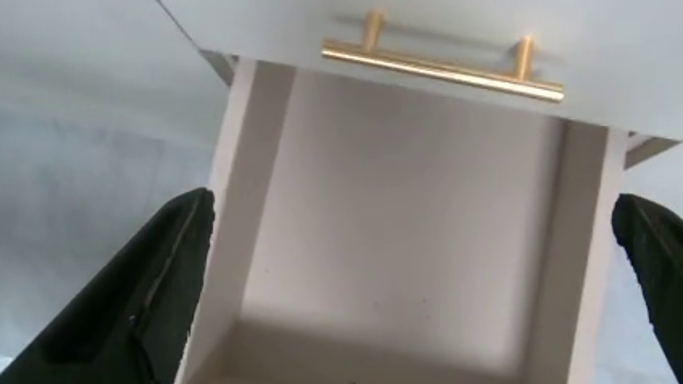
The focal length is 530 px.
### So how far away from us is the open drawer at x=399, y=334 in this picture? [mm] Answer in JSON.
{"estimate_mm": 570}

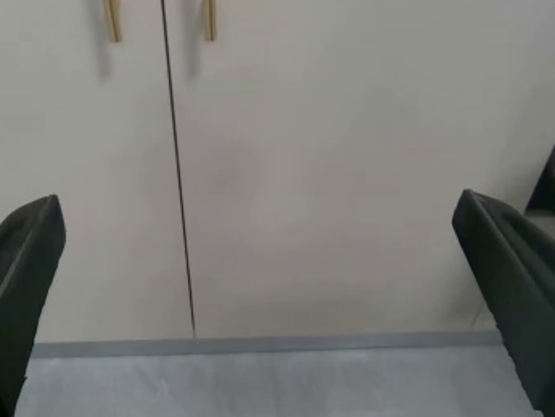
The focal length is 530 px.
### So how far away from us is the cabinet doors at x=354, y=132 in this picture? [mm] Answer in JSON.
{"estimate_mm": 550}

